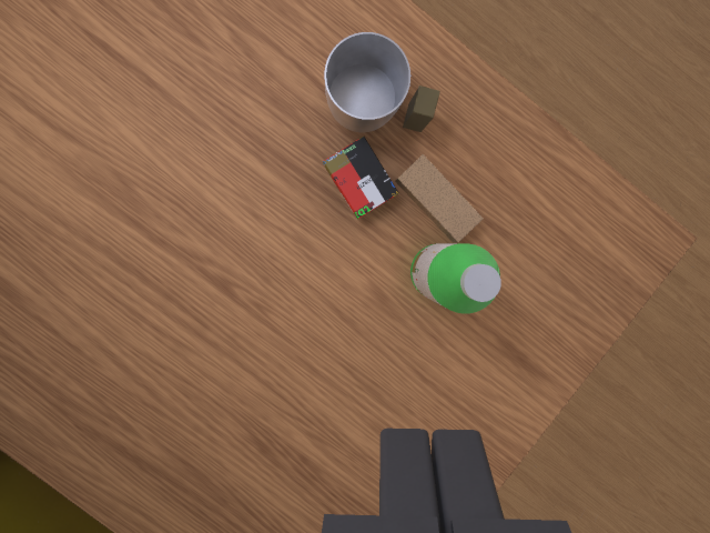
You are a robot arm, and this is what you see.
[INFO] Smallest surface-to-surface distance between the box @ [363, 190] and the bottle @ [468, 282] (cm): 6.5 centimeters
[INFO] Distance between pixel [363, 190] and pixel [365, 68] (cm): 13.7 centimeters
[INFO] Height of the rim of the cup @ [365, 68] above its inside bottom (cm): 8.5 centimeters
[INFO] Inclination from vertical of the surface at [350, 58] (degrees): 3°
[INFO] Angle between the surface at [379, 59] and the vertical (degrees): 3°
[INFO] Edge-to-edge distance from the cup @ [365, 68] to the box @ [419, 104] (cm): 1.0 centimeters
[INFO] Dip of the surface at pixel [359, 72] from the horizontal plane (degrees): 0°
